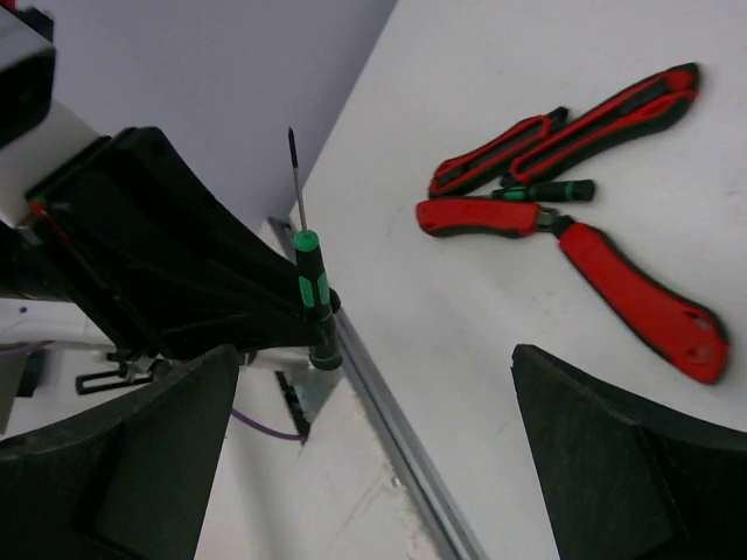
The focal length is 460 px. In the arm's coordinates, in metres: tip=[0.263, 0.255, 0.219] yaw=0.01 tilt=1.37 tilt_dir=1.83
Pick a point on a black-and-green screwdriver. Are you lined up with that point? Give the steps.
Black-and-green screwdriver: pixel (325, 356)
Going straight down, the gripper lands at: (660, 412)
Gap right in the picture ≈ -0.080 m
Gap up in the picture ≈ 0.022 m
Picture right, in the arm's axes = (cos(yaw), sin(yaw)) = (cos(0.01), sin(0.01)) = (1.000, 0.010)
Picture up, in the arm's axes = (-sin(yaw), cos(yaw)) = (-0.010, 1.000)
Move = gap right · picture right + gap up · picture up = -0.080 · (1.000, 0.010) + 0.022 · (-0.010, 1.000) = (-0.080, 0.021) m
Target = tip + move = (0.263, 0.255) + (-0.080, 0.021) = (0.183, 0.276) m
Length of the move = √((-0.080)² + 0.021²) = 0.083 m
Lined up (within 0.02 m)? 0.083 ≥ 0.02, so no
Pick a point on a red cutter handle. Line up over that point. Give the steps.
Red cutter handle: pixel (681, 329)
Going straight down, the gripper lands at: (660, 412)
Gap right in the picture ≈ 0.029 m
Gap up in the picture ≈ 0.042 m
Picture right, in the arm's axes = (cos(yaw), sin(yaw)) = (cos(0.01), sin(0.01)) = (1.000, 0.010)
Picture up, in the arm's axes = (-sin(yaw), cos(yaw)) = (-0.010, 1.000)
Move = gap right · picture right + gap up · picture up = 0.029 · (1.000, 0.010) + 0.042 · (-0.010, 1.000) = (0.029, 0.042) m
Target = tip + move = (0.263, 0.255) + (0.029, 0.042) = (0.292, 0.297) m
Length of the move = √(0.029² + 0.042²) = 0.051 m
Lined up before the move (within 0.02 m)? 0.051 ≥ 0.02, so no
